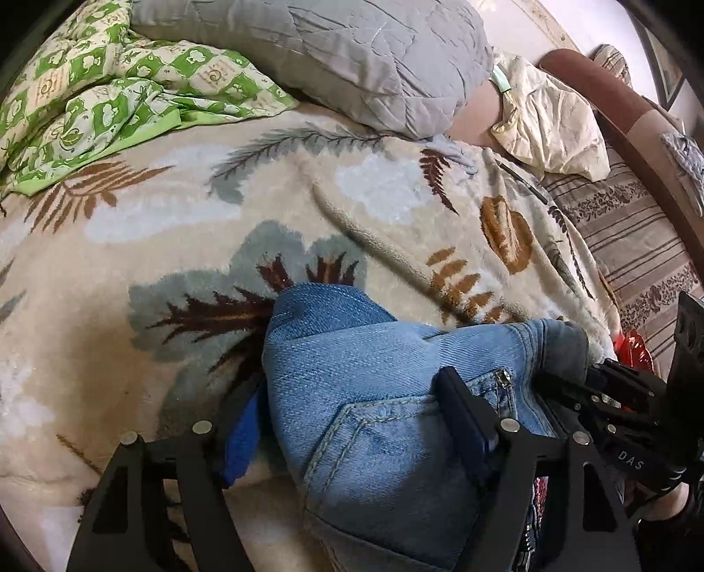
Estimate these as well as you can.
The spot at pixel (471, 471) lies at roughly 6.7 centimeters from the camera.
The distance between the camera and the spot at pixel (284, 310) comes out to 10.5 centimeters.
Looking through the camera, the spot at pixel (358, 457) is about 7.4 centimeters away.
Seen from the camera, the spot at pixel (357, 125) lies at a depth of 27.7 centimeters.
Measured from the camera, the spot at pixel (521, 250) is 28.5 centimeters away.
